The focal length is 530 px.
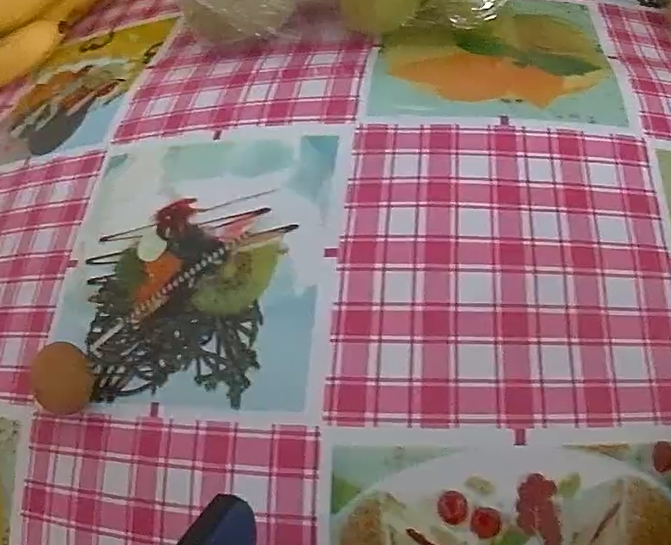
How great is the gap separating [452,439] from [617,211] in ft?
0.350

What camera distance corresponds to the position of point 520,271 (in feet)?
0.566

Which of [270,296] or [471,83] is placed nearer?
[270,296]

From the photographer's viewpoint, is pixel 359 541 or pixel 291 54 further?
pixel 291 54

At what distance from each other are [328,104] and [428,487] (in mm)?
161

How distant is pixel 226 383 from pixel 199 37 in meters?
0.186

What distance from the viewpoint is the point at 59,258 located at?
214 mm

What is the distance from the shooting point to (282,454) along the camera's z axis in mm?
157

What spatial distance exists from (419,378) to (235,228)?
0.300ft

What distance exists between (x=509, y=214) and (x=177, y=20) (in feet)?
0.808

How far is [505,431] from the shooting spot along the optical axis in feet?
0.484

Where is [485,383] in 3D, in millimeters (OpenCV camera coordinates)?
(46, 34, 156)

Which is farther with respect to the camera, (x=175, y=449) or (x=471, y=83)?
(x=471, y=83)

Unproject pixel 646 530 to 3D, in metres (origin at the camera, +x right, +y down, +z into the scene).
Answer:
(0.090, 0.077, 0.124)

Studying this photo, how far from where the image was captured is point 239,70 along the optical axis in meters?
0.249

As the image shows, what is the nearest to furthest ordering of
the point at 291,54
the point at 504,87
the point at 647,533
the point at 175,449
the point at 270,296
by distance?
the point at 647,533 → the point at 175,449 → the point at 270,296 → the point at 504,87 → the point at 291,54

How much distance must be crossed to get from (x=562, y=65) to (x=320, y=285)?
15.4cm

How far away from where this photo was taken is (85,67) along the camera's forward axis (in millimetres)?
292

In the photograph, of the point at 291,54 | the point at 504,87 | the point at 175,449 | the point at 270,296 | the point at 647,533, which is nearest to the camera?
the point at 647,533

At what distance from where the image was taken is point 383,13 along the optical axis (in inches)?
8.95

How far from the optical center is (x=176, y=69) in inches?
10.35

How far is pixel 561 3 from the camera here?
0.835 ft

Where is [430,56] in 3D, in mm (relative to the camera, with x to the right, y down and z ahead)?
(40, -103, 233)
